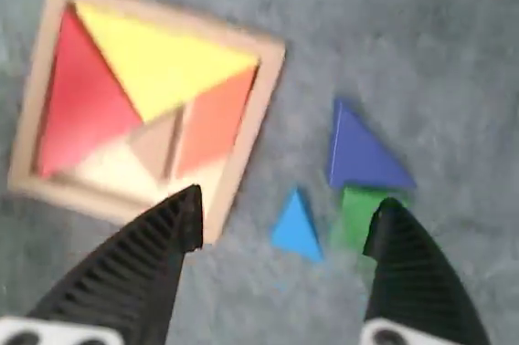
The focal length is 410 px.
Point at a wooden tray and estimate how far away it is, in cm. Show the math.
Location: (269, 75)
Edges: (28, 80), (253, 145)
Size in pixels = sqrt((253 - 28)^2 + (145 - 80)^2) = 234 px
Real size: about 12.6 cm
Depth = focal length * real size / size in pixels = 410 * 12.6 / 234 = 22.1 cm
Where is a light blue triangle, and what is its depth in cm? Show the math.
Location: (299, 225)
Edges: (271, 235), (313, 222)
Size in pixels = sqrt((313 - 271)^2 + (235 - 222)^2) = 44 px
Real size: about 2.5 cm
Depth = focal length * real size / size in pixels = 410 * 2.5 / 44 = 23.3 cm
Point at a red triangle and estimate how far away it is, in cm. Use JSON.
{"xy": [85, 93], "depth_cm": 22.0}
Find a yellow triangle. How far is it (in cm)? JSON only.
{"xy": [158, 66], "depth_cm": 21.3}
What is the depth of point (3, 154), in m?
0.237
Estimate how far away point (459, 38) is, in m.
0.212
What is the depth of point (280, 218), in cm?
23.5
